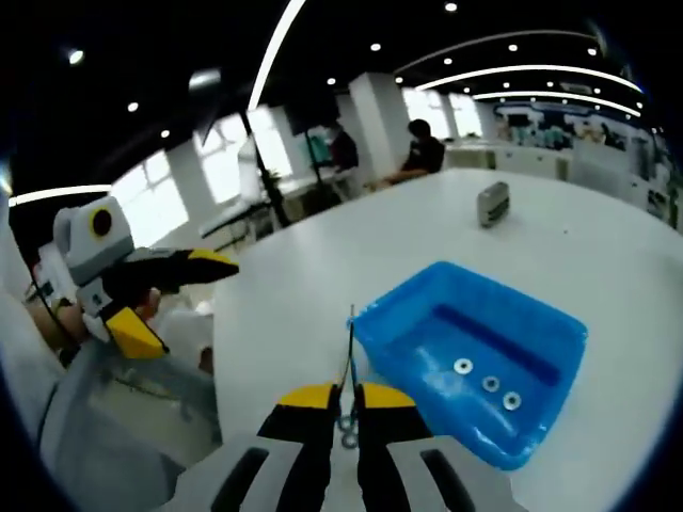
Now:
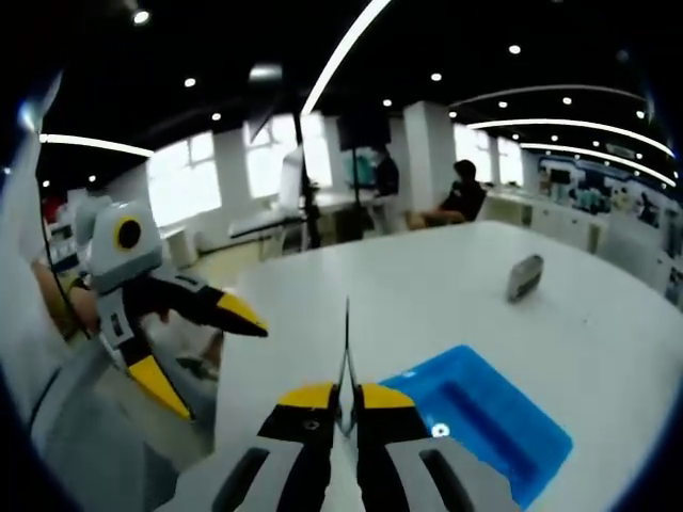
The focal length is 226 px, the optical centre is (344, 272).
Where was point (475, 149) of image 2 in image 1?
[428, 109]
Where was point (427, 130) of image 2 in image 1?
[376, 99]
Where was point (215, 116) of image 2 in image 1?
[163, 134]
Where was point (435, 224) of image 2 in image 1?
[399, 181]
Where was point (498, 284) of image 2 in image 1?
[469, 215]
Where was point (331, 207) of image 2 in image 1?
[295, 192]
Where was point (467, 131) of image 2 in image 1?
[417, 93]
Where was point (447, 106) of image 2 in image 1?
[392, 72]
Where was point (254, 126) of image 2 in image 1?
[203, 132]
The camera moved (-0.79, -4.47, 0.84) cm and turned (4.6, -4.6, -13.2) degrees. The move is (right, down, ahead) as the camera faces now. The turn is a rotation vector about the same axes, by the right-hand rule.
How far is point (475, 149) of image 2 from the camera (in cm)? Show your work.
Same point in image 1: (428, 109)
Lens distortion: too large to triangulate
Depth ≈ 408.9 cm
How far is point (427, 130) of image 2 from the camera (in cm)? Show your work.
Same point in image 1: (376, 99)
Lens distortion: too large to triangulate
Depth ≈ 296.8 cm
